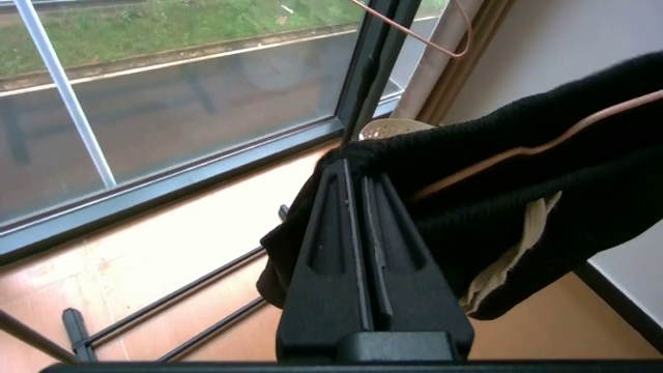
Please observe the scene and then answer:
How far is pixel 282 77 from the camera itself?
4.022ft

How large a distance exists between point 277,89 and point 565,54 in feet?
3.557

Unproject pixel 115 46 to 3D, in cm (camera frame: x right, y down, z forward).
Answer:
(-50.0, -33.0, 77.1)

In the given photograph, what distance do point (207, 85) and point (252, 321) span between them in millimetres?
761

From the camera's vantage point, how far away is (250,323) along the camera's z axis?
1.086 metres

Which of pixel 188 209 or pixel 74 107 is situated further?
pixel 188 209

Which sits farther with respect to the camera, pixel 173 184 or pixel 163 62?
pixel 173 184

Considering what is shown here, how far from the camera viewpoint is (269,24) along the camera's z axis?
96.0 cm

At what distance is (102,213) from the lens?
113.6 centimetres

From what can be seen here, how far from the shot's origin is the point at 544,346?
4.291ft

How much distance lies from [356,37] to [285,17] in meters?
0.411

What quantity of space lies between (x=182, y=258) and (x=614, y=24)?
1.656m

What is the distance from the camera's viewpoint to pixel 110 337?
962 mm

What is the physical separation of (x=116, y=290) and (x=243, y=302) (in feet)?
1.290

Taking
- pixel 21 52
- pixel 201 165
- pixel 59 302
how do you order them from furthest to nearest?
1. pixel 201 165
2. pixel 59 302
3. pixel 21 52

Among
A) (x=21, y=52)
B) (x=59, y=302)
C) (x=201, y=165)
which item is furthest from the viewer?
(x=201, y=165)

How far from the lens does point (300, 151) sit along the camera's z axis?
161.7 cm

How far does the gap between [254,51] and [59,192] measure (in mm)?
734

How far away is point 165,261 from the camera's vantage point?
3.734 ft

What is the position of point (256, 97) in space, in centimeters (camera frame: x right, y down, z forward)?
(-27.1, -32.9, 122.4)

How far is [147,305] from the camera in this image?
1.036m

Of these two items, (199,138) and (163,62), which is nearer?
(163,62)

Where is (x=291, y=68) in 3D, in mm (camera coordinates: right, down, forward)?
(-143, -433, 1219)
